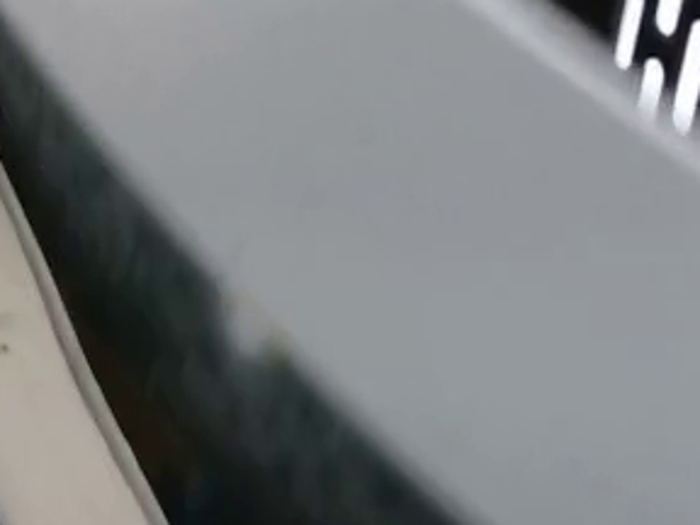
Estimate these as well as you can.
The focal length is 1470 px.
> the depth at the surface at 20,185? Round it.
20 cm
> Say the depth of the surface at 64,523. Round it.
15 cm
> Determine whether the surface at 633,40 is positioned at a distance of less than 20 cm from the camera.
No
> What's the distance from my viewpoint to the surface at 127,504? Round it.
16 cm
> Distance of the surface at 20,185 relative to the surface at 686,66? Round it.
20 cm
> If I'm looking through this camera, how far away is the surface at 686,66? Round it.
36 cm
